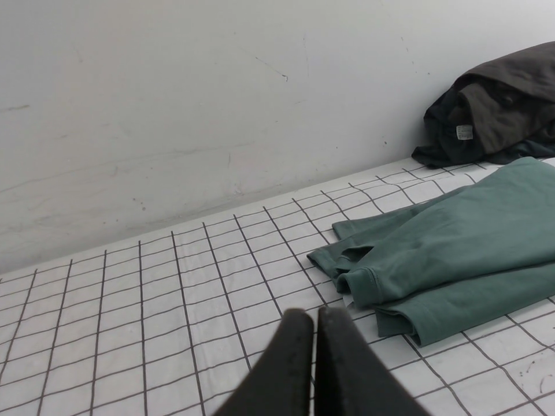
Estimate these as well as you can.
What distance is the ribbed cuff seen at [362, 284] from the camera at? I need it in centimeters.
48.8
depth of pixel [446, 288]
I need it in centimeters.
48.1
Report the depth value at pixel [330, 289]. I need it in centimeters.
57.0
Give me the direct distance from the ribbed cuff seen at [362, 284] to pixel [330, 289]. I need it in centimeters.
8.6
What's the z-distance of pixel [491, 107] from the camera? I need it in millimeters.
777
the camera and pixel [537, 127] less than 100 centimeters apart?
yep
